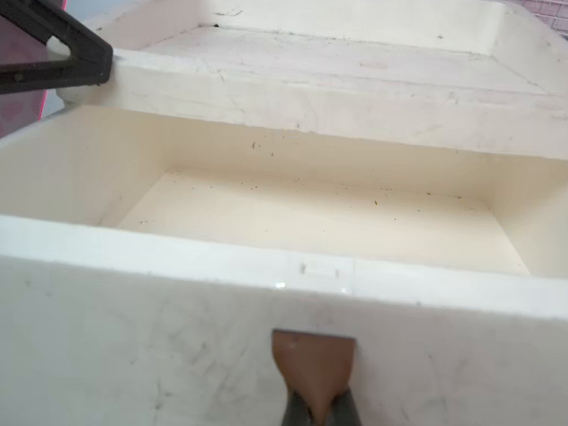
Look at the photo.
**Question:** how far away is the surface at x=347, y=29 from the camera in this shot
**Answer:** 31.4 centimeters.

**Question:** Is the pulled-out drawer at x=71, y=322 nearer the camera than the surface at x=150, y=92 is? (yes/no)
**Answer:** Yes.

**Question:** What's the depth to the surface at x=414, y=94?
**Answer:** 15.3 centimeters.

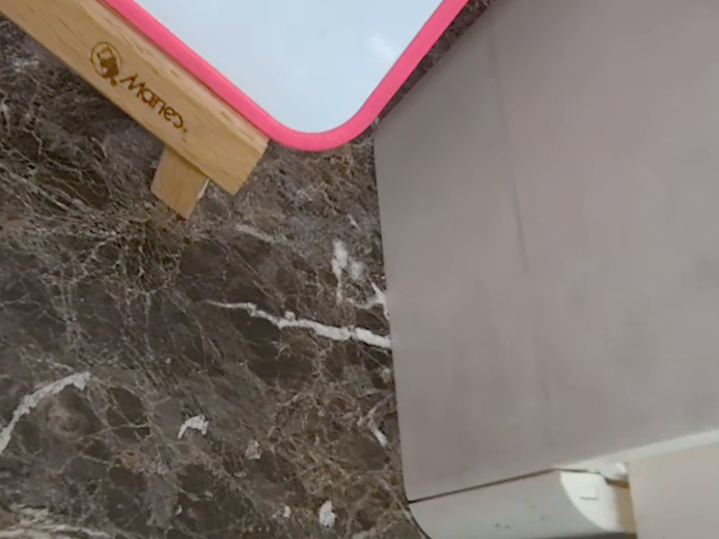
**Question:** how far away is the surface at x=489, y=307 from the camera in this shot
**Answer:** 26.2 centimeters.

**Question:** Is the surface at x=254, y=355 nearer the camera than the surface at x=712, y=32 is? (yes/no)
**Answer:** No.

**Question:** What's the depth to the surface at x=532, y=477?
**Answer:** 23.3 centimeters.

